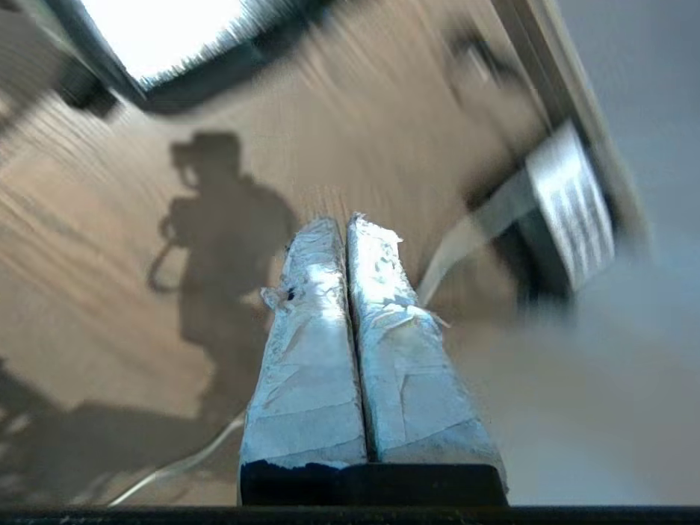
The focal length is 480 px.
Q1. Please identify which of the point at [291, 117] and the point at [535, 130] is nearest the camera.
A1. the point at [291, 117]

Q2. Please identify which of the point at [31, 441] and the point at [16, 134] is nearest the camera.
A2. the point at [16, 134]

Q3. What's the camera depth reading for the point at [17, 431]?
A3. 0.574 meters

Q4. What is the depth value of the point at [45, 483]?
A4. 0.616 meters

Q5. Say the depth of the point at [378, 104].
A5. 0.600 meters

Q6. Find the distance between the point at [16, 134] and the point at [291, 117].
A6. 0.298 meters

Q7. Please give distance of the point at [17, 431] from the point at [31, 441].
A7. 0.024 meters

